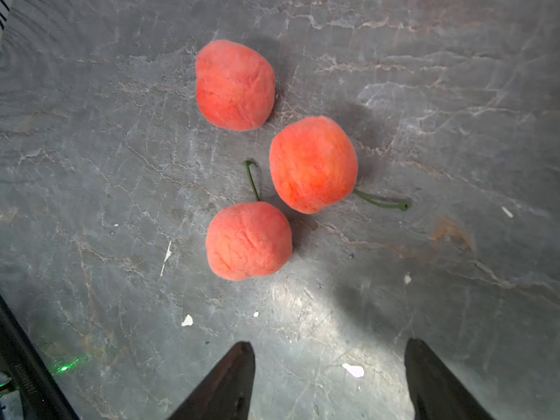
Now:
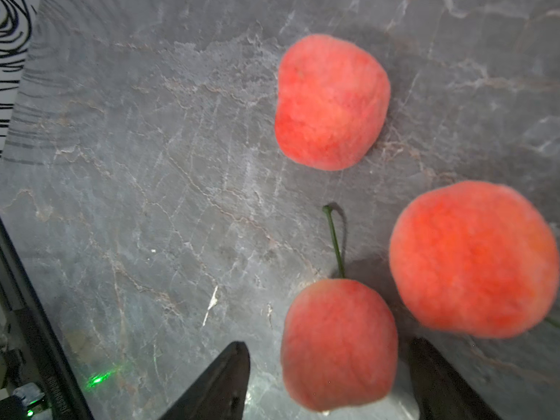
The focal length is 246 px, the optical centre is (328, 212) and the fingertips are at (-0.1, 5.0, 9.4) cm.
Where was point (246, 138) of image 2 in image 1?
[188, 122]
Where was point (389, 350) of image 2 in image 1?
[280, 235]
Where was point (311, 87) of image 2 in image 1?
[215, 70]
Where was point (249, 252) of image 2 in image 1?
[194, 208]
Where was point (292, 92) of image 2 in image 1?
[203, 74]
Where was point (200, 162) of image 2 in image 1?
[154, 145]
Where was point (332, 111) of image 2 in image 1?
[229, 85]
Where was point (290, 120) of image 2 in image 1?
[204, 92]
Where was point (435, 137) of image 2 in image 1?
[311, 105]
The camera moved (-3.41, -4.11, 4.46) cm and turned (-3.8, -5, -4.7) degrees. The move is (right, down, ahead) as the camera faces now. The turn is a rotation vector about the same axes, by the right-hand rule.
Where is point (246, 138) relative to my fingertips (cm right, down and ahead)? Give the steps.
Match in image 1: (188, 122)
Lens distortion: small, but non-square pixels can throw off triangulation
Estimated depth ≈ 13.3 cm
Right of the camera ≈ -4.4 cm
Down from the camera ≈ -3.8 cm
Offset = (right, down, depth) − fingertips = (-4.4, -3.8, 13.3) − (-0.1, 5.0, 9.4) = (-4.3, -8.8, 3.9) cm
Would closing now pinch that exact spot? no
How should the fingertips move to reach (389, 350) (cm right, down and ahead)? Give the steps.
Match in image 1: (280, 235)
Lens distortion: small
Without the rotation = (280, 235) rotated by (3.8, 5, 4.7) degrees = (301, 215)
Parallax in y = 215 − 350 = -135 px
Pixels from centre = 215 − 212 = 3 px
Depth = (focal length × move down − pixels from centre × move ahead) ÷ parallax = (246 × (-4.11) − 3 × 4.46) ÷ (-135) = (-1011.06 − 13.38) ÷ (-135) = -1024.44 ÷ (-135) = 7.6 cm
Right of the camera ≈ 1.9 cm
Down from the camera ≈ 4.0 cm
Offset = (right, down, depth) − fingertips = (1.9, 4.0, 7.6) − (-0.1, 5.0, 9.4) = (2.0, -1.0, -1.8) cm
Would closing now pinch that exact spot? no
